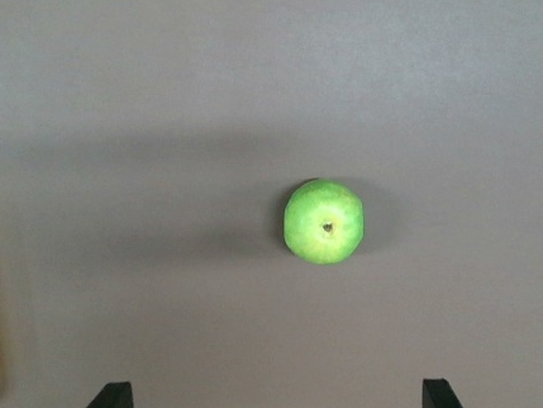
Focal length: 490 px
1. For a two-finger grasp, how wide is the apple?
It's about 7.2 centimeters across.
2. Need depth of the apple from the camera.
The depth is 43.7 centimeters.
